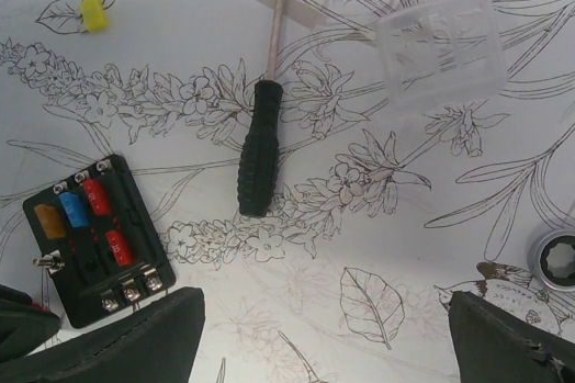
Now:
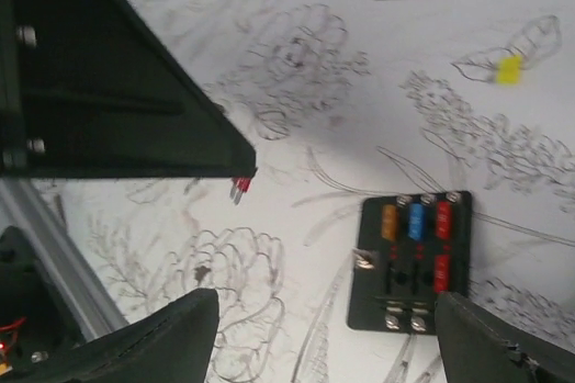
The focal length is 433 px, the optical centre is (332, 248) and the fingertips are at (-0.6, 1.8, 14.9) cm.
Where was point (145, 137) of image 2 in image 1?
out of view
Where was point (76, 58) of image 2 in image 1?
out of view
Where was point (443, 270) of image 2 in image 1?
[117, 243]
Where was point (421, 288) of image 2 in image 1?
[111, 266]
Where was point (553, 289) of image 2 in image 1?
[222, 208]
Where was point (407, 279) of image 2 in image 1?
[96, 264]
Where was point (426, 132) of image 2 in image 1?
[48, 107]
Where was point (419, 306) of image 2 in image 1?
[125, 279]
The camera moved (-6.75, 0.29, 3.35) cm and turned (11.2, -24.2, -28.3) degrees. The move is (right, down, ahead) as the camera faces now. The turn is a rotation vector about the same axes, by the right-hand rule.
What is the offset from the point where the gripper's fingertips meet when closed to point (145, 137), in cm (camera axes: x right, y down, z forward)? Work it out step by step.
In image 1: out of view, so can't triangulate
Depth ≈ 14.5 cm
Right of the camera = (x − centre x) × depth / focal length = (145 − 332) × 14.5 / 433 = -6.3 cm
Down from the camera = (y − centre y) × depth / focal length = (137 − 248) × 14.5 / 433 = -3.7 cm
Offset = (right, down, depth) − fingertips = (-6.3, -3.7, 14.5) − (-0.6, 1.8, 14.9) = (-5.7, -5.5, -0.4) cm
Between the fingers? no
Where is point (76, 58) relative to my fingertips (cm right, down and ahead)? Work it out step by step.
In image 1: out of view, so can't triangulate
Depth ≈ 12.9 cm
Right of the camera ≈ -7.8 cm
Down from the camera ≈ -5.7 cm
Offset = (right, down, depth) − fingertips = (-7.8, -5.7, 12.9) − (-0.6, 1.8, 14.9) = (-7.2, -7.5, -2.0) cm
Between the fingers? no
